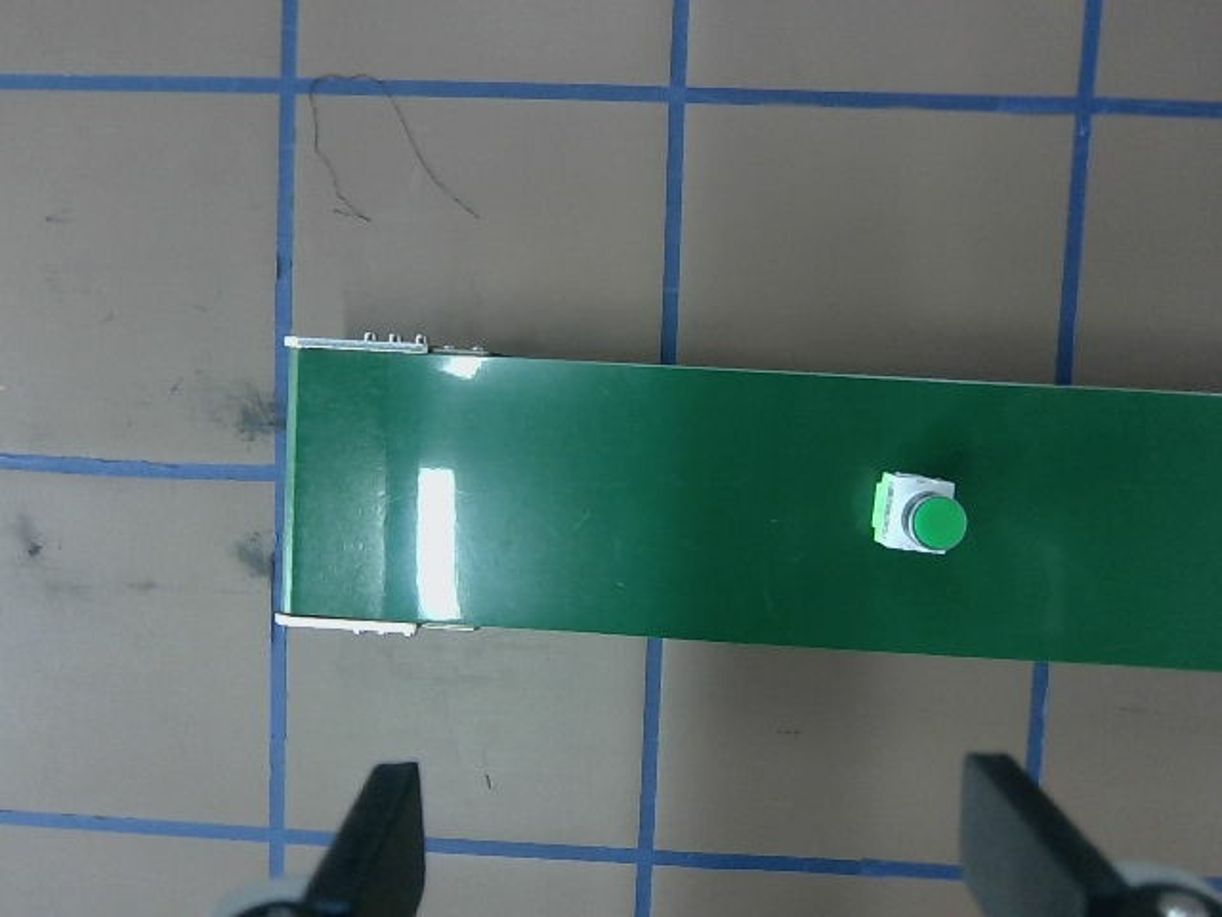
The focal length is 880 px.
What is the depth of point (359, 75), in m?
0.54
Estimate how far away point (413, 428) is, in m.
0.48
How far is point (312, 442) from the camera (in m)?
0.49
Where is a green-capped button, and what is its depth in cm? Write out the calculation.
Pixel: (940, 520)
Edges: (911, 523), (967, 523)
Size in the image = 967 - 911 = 56 px
Real size ≈ 2.6 cm
Depth = focal length × real size / size in the image = 880 × 2.6 / 56 = 40.9 cm
